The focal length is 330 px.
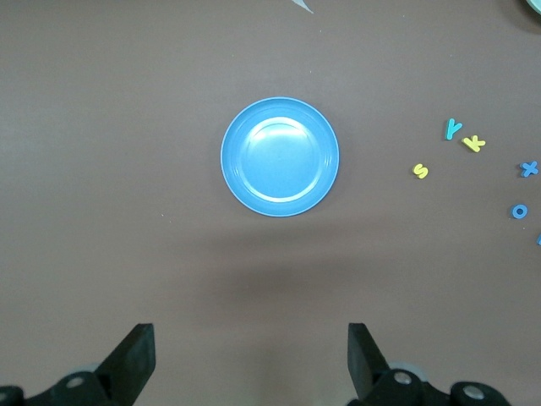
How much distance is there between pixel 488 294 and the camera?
1.954 feet

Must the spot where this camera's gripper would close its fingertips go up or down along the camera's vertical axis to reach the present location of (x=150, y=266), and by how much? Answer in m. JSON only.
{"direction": "down", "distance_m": 0.048}

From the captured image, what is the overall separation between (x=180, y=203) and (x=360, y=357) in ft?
1.661

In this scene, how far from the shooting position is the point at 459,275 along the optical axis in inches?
23.29

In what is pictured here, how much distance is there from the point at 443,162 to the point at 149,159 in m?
0.513

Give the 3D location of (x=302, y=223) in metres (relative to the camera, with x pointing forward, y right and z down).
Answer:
(0.587, 0.052, 0.030)

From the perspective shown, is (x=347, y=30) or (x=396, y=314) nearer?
(x=347, y=30)

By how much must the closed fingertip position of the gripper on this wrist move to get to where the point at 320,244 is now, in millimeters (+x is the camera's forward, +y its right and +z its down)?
(427, 96, 7)

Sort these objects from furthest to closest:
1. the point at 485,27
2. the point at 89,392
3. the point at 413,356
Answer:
the point at 413,356, the point at 485,27, the point at 89,392

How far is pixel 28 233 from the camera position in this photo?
1.985 ft

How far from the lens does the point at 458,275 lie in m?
0.592

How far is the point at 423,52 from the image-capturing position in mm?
535

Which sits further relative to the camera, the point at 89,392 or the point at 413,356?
the point at 413,356

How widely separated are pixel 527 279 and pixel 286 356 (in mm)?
466

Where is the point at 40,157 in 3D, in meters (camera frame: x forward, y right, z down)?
(0.582, -0.418, -0.088)

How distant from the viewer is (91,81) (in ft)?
1.830

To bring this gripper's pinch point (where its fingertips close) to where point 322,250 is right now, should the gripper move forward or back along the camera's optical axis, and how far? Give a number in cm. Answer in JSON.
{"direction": "forward", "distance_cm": 42.9}

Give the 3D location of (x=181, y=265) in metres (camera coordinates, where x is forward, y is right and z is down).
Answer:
(0.606, -0.170, 0.108)

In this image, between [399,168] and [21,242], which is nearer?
[399,168]

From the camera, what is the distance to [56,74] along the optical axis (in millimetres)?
558

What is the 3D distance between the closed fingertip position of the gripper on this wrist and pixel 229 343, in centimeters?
51.1

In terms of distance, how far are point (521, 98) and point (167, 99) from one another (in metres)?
0.596

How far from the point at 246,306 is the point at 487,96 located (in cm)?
55.7

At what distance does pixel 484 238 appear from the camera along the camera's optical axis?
580mm

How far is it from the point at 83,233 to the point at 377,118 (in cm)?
56.6

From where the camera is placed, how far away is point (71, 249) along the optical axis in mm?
607

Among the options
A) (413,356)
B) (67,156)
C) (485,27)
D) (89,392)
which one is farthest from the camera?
(413,356)
